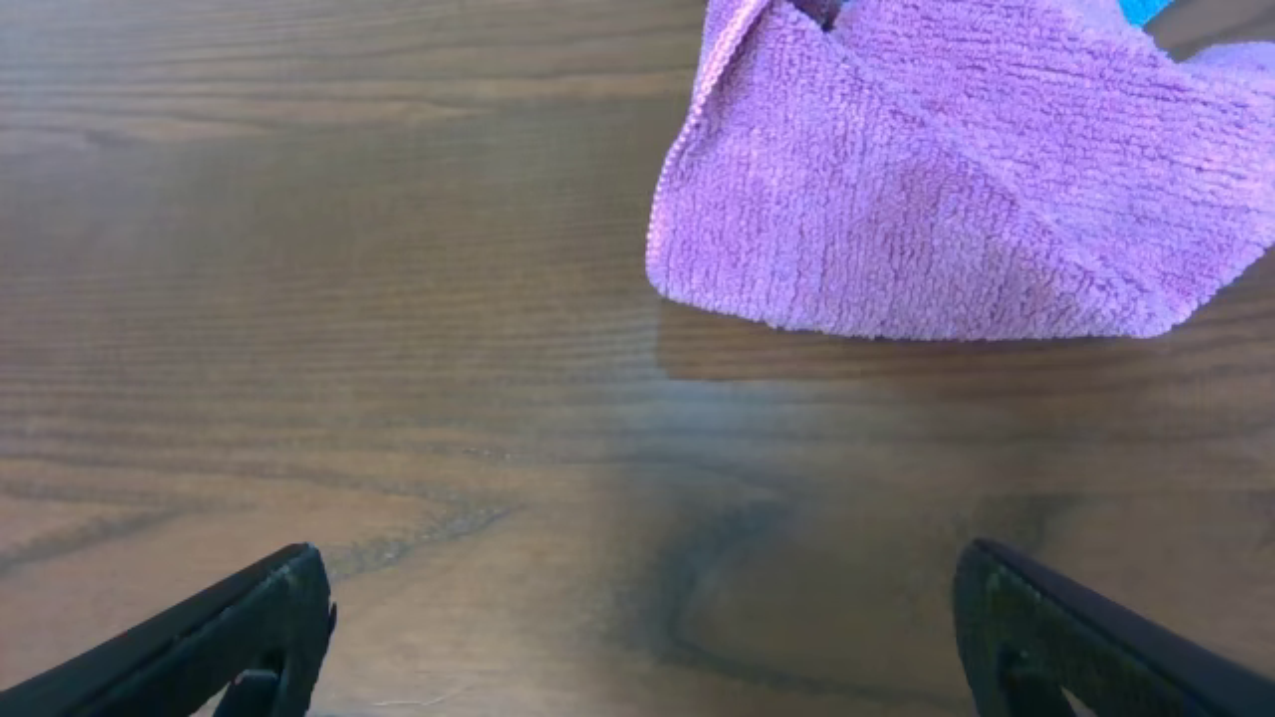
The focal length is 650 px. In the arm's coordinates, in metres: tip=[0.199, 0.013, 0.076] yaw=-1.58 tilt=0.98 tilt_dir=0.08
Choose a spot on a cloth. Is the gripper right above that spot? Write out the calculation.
Cloth: pixel (959, 172)
Going straight down, the gripper lands at: (673, 661)
Offset right in the picture ~ 0.082 m
Offset up in the picture ~ 0.113 m
Picture right, in the arm's axes = (cos(yaw), sin(yaw)) = (cos(-1.58), sin(-1.58)) = (-0.009, -1.000)
Picture up, in the arm's axes = (-sin(yaw), cos(yaw)) = (1.000, -0.009)
Move = offset right * picture right + offset up * picture up = 0.082 * (-0.009, -1.000) + 0.113 * (1.000, -0.009) = (0.112, -0.083) m
Target = tip + move = (0.199, 0.013) + (0.112, -0.083) = (0.311, -0.070) m
Length of the move = sqrt(0.112**2 + (-0.083)**2) = 0.139 m
Lined up (within 0.02 m)? 0.139 >= 0.02, so no
